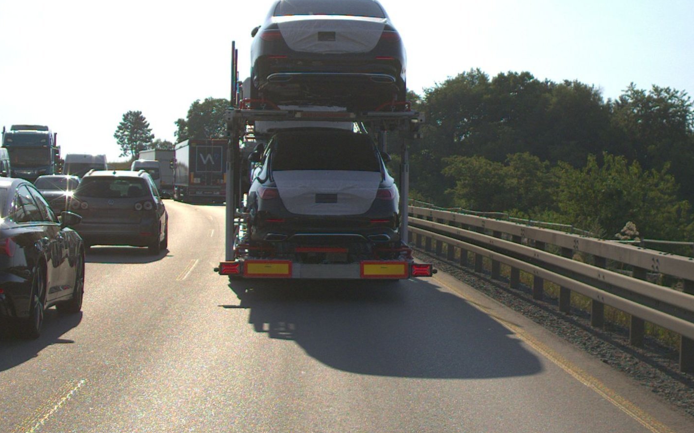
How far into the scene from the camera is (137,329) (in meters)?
16.2

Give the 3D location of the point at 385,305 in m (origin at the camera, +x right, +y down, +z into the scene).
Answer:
(0.45, 1.03, 19.51)

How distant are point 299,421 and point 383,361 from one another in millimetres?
3621

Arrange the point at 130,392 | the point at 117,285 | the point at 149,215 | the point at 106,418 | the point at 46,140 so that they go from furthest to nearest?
the point at 46,140, the point at 149,215, the point at 117,285, the point at 130,392, the point at 106,418

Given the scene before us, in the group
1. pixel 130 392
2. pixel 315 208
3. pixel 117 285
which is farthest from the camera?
pixel 117 285

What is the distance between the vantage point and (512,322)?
17496mm

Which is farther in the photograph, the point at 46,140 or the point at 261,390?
the point at 46,140

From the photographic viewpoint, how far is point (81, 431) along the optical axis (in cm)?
979

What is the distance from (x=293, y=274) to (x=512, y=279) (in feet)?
20.8

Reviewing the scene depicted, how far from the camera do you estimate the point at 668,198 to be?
2468 inches

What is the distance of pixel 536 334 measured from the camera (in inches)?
643

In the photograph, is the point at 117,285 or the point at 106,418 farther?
the point at 117,285

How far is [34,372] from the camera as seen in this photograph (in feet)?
41.3

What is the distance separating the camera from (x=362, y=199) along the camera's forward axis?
19.2 m

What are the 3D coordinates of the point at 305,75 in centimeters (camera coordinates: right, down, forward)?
(-48, -162, 1921)

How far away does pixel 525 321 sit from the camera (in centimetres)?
1772

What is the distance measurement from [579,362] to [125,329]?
4.59 metres

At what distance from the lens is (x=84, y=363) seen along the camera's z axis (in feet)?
43.2

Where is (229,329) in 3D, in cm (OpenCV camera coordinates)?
(-114, 109, 1631)

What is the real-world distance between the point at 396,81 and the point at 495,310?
2.86 meters

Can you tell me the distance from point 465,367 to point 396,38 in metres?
6.68

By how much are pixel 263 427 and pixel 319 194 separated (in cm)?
935

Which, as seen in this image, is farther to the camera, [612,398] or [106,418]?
[612,398]
